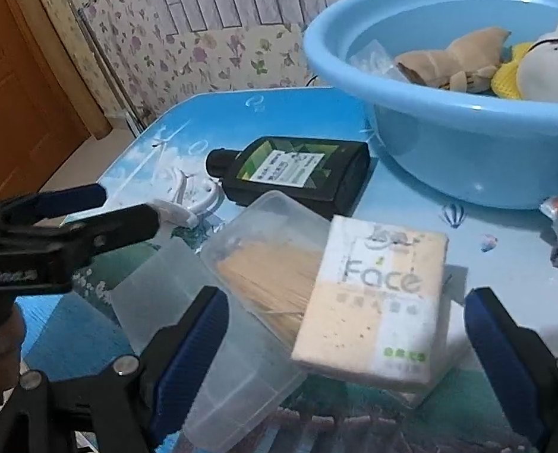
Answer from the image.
What depth does the camera see the surface at (218, 90) at? Reply in plain English.

Measured from the camera, the surface at (218, 90) is 1.213 m away.

How far does the camera sit from the surface at (62, 36)? Reply in plain English.

The surface at (62, 36) lies at roughly 1.521 m from the camera.

What's nearer the camera in this picture, the surface at (207, 110) or the surface at (148, 266)? Reply in plain English.

Comparing the surface at (207, 110) and the surface at (148, 266), the smaller distance from the camera belongs to the surface at (148, 266).

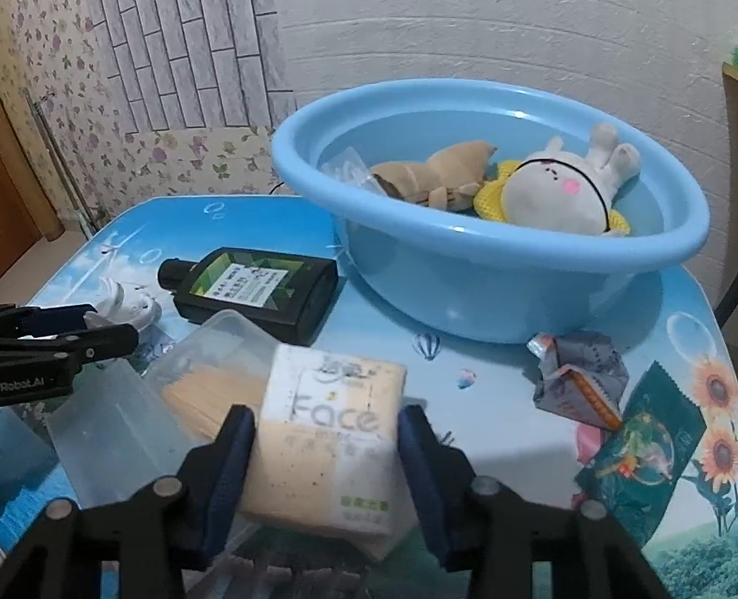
What depth does the camera see the surface at (8, 430) at? Reply in plain English.

Measured from the camera, the surface at (8, 430) is 0.158 m away.

How far does the camera sit from the surface at (574, 91)? Reply in plain English.

The surface at (574, 91) lies at roughly 0.545 m from the camera.

What's nearer the camera in this picture, the surface at (390, 507) or the surface at (547, 289)? Reply in plain English.

Comparing the surface at (390, 507) and the surface at (547, 289), the smaller distance from the camera belongs to the surface at (390, 507).

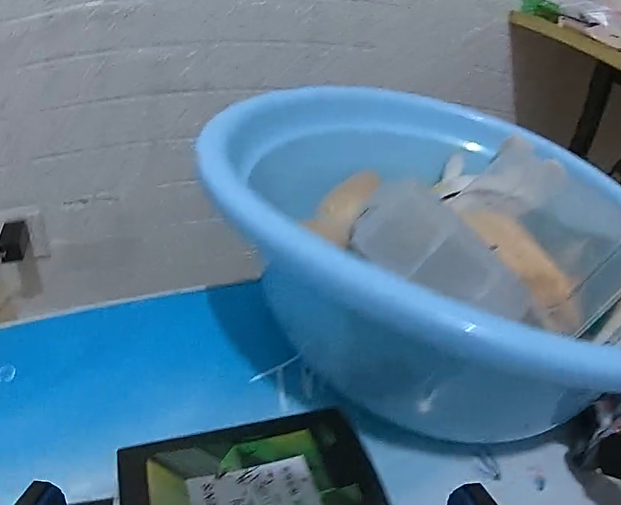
What depth does the camera see the surface at (508, 303) at? Reply in plain English.

Measured from the camera, the surface at (508, 303) is 0.144 m away.

How far does the camera sit from the surface at (129, 64)? Reply in plain English.

The surface at (129, 64) lies at roughly 0.585 m from the camera.

What's nearer the camera in this picture, the surface at (98, 249) or the surface at (249, 341)? Reply in plain English.

Comparing the surface at (98, 249) and the surface at (249, 341), the smaller distance from the camera belongs to the surface at (249, 341).

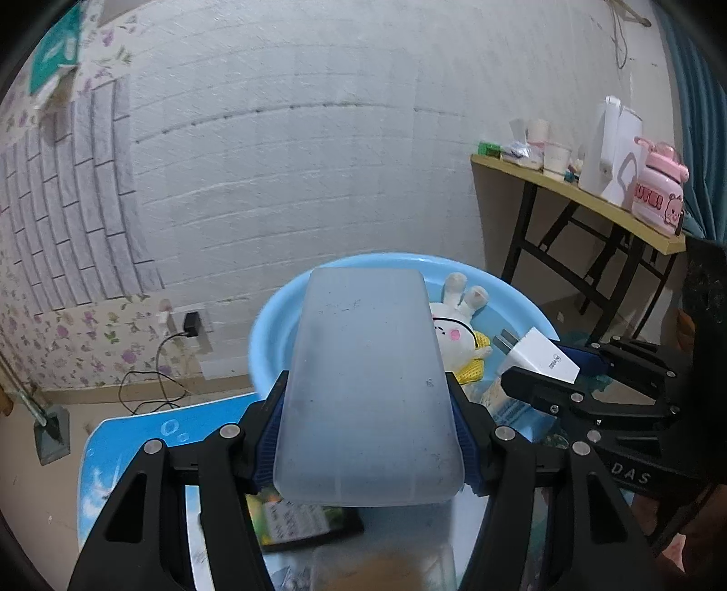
What depth does the camera see the surface at (191, 173) at? Reply in plain English.

Measured from the camera, the surface at (191, 173) is 0.494 m away.

How far does the camera sit from the surface at (592, 259)? Reply in plain English.

The surface at (592, 259) lies at roughly 1.164 m from the camera.

What's nearer the camera in this picture, the surface at (435, 367) or the surface at (210, 374)? Reply in plain English.

Comparing the surface at (435, 367) and the surface at (210, 374), the smaller distance from the camera belongs to the surface at (435, 367).

